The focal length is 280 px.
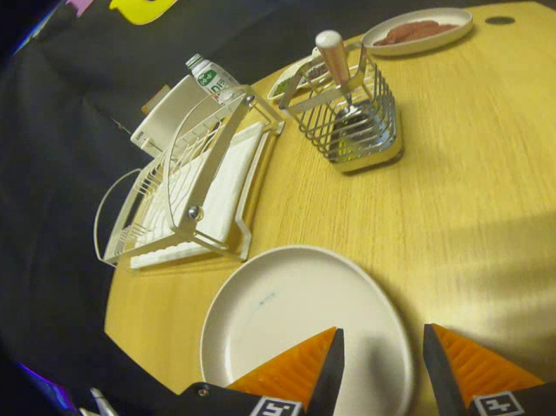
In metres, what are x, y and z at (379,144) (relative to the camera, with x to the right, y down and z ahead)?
(0.087, -0.066, 0.235)

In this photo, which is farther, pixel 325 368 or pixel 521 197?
pixel 521 197

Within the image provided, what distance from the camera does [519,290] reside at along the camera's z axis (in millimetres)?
112

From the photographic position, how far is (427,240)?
176mm

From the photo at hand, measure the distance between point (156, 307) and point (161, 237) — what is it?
20.5cm

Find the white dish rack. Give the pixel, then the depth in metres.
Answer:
(194,187), 0.297 metres

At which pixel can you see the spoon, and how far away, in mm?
(335, 58), 142 mm

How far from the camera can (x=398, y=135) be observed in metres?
0.235

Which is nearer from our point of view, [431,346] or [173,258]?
[431,346]

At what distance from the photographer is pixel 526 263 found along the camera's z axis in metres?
0.117

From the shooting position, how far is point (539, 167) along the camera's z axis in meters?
0.139

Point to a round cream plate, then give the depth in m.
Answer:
[293,318], 0.218 m

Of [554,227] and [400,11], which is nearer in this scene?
[554,227]

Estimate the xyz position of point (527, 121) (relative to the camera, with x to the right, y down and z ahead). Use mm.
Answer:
(204, -95, 163)

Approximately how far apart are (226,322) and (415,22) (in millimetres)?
601

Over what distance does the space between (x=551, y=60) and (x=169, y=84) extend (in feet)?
3.295

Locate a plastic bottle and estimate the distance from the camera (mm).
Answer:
(211, 77), 513 mm

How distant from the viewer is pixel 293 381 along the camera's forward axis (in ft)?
0.294

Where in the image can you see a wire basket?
(352, 123)

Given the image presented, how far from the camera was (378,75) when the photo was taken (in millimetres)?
231

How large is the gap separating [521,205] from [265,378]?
193mm

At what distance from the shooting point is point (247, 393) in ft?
0.247
